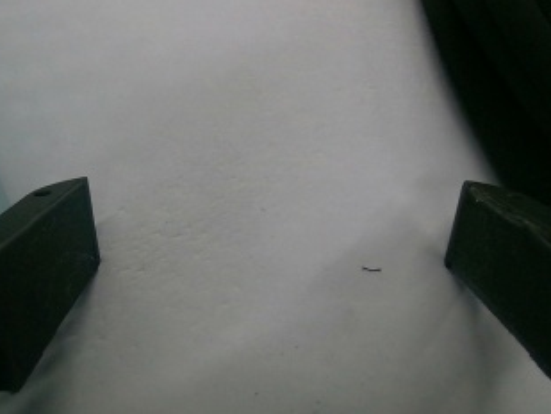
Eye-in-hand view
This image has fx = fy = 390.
Judging by eye, the point at column 205, row 97 is 11.8 centimetres from the camera.
Looking through the camera, the glove at column 548, row 91 is about 11.0 centimetres away.
Looking through the camera, the point at column 229, row 316 is about 9.1 centimetres away.
Between the point at column 452, row 168 and the point at column 38, row 259, the greater distance from the camera belongs to the point at column 452, row 168.
Measured from the camera, the point at column 400, row 125 is 11.9 centimetres away.
The z-distance from the camera to the point at column 93, row 66 is 11.9 centimetres.
